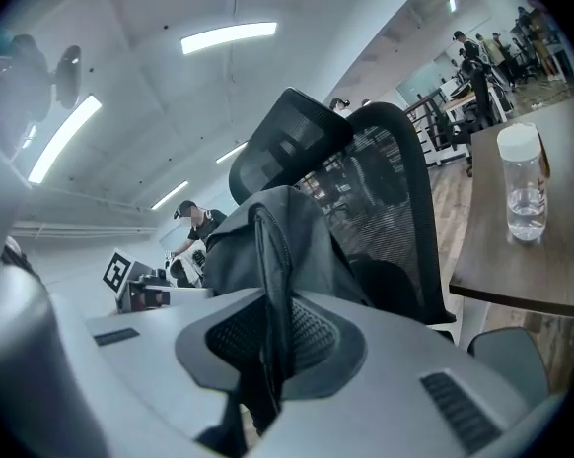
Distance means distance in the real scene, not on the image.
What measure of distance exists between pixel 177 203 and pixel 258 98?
4.088 m

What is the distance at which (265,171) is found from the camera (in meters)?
0.359

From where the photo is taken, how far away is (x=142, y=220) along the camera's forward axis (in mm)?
3621

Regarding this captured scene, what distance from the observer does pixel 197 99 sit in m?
2.169

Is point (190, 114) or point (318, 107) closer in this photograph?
point (318, 107)

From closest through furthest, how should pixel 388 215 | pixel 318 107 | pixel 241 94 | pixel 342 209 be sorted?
pixel 318 107 < pixel 388 215 < pixel 342 209 < pixel 241 94

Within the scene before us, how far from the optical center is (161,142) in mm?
2450

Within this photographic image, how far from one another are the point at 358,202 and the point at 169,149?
4.477 metres

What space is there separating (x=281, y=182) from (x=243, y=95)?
4.159 meters

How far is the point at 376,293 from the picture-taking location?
0.303 m

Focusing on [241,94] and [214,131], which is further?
[214,131]

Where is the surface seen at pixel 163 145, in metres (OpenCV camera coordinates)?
(-2.944, -1.964, 2.569)

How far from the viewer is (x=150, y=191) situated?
341.9 cm

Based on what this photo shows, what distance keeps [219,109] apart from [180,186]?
2.238 metres

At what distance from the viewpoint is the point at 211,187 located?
15.077ft

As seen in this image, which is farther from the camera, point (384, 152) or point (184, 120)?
point (184, 120)

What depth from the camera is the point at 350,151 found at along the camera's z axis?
24.1 cm

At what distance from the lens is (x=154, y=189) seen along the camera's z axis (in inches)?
137.44

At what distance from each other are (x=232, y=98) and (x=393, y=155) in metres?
4.231

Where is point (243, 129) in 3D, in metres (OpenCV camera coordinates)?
(-1.390, -3.188, 4.063)

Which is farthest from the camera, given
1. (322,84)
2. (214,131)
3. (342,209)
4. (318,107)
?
(214,131)

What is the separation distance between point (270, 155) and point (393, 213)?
11.34 inches

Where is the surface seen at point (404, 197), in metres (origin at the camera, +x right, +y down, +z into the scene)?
(0.203, -0.051, 0.216)
